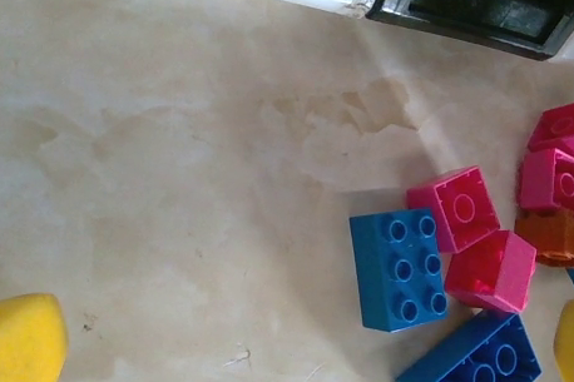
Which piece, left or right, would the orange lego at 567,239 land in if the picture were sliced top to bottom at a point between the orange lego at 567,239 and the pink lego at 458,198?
Right.
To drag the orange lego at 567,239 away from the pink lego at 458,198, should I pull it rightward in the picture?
Yes.
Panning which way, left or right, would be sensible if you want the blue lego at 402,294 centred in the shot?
Right.
